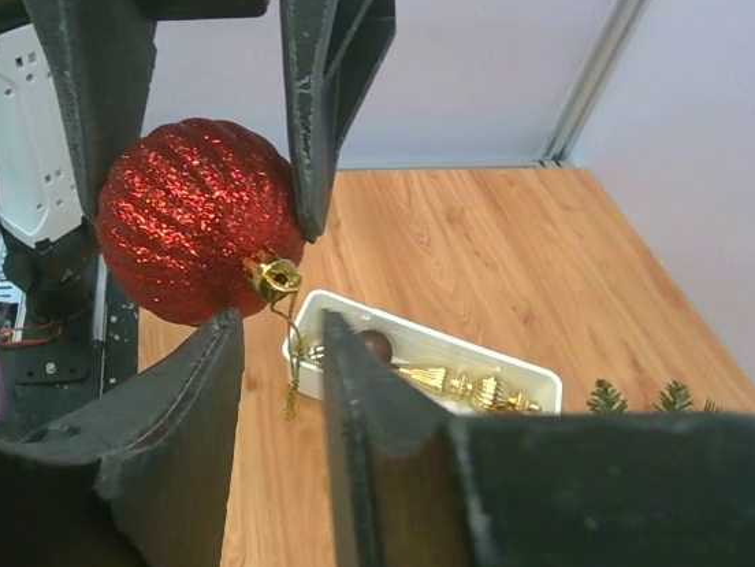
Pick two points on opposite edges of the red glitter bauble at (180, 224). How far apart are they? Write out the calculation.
Real span ≈ 5.0 cm
Edges: (100, 240), (293, 202)
Apparent span = √((293 − 100)² + (240 − 202)²) = 197 px
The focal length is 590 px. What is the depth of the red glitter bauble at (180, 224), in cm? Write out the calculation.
Depth = focal length × real span ÷ apparent span = 590 × 5.0 ÷ 197 = 15.0 cm
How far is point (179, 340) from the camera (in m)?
0.64
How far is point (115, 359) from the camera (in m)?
0.62
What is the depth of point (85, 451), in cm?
6.4
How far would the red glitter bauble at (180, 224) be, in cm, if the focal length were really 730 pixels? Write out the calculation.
Depth = focal length × real span ÷ apparent span = 730 × 5.0 ÷ 197 = 18.5 cm
